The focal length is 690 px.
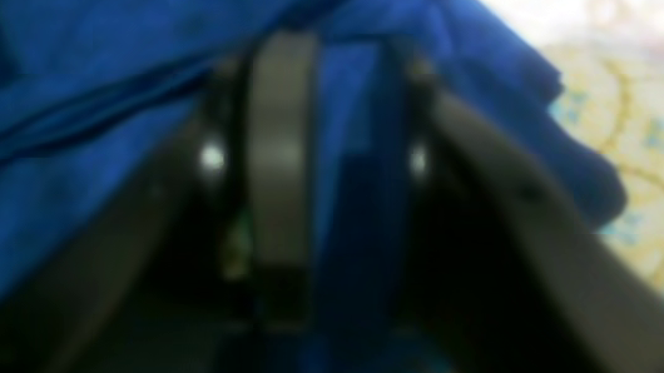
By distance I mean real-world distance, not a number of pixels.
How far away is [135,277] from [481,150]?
4.5 cm

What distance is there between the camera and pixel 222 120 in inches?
3.72

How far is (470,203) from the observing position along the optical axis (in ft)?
0.28

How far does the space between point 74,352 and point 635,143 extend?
6.96 inches

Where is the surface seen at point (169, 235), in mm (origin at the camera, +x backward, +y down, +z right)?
(-79, 5, -18)

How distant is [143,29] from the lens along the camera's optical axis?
0.517ft

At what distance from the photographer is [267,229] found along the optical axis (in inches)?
3.79

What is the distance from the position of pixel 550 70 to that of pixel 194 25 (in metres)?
0.10

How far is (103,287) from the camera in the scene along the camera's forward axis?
0.227ft

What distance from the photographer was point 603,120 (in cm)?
19.7

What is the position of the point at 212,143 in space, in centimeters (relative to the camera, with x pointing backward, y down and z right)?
(-9.2, -0.6, -1.6)

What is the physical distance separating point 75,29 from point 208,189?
9.0 cm

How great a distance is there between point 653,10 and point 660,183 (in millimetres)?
50

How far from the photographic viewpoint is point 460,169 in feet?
0.29

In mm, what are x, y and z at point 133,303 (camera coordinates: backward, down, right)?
(-70, 11, -20)

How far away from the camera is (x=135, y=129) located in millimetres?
162

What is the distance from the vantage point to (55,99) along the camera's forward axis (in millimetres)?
159

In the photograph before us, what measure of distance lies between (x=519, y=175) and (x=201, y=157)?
1.58 inches
